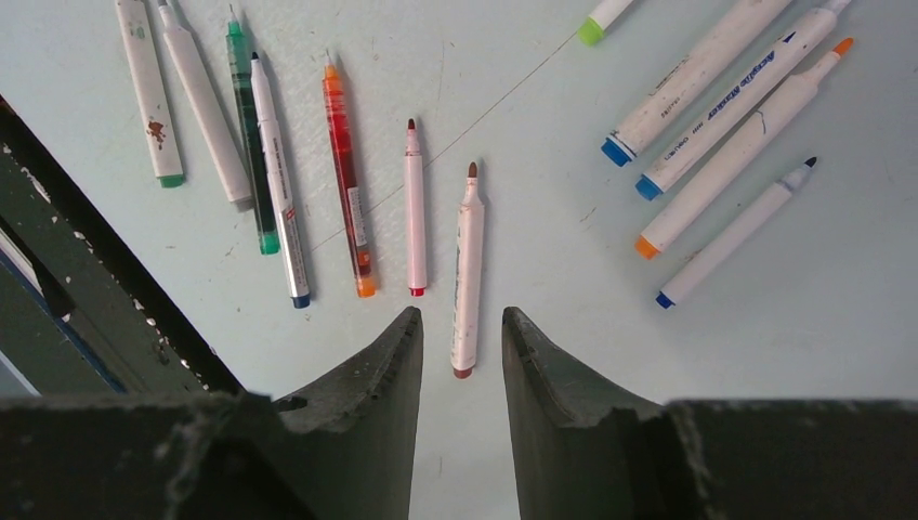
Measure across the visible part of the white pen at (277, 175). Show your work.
Physical size ≈ 13.1 cm
Edge pixels: (253, 52), (303, 306)
Size in the image = √((303 - 253)² + (306 - 52)²) = 259 px
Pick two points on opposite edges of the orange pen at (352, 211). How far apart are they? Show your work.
Physical size ≈ 12.1 cm
Edge pixels: (327, 55), (366, 297)
Size in the image = √((366 - 327)² + (297 - 55)²) = 245 px
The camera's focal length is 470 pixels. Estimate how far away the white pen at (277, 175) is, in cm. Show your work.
Distance = focal length × physical size / size in the image = 470 × 13.1 / 259 = 23.8 cm
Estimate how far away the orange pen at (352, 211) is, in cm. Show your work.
Distance = focal length × physical size / size in the image = 470 × 12.1 / 245 = 23.2 cm
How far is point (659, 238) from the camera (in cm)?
20.7
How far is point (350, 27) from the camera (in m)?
0.218
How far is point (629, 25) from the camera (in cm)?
19.5
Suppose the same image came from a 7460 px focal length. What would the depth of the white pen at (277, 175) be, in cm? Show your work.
Distance = focal length × physical size / size in the image = 7460 × 13.1 / 259 = 377.3 cm
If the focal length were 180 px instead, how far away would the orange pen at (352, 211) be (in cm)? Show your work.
Distance = focal length × physical size / size in the image = 180 × 12.1 / 245 = 8.9 cm
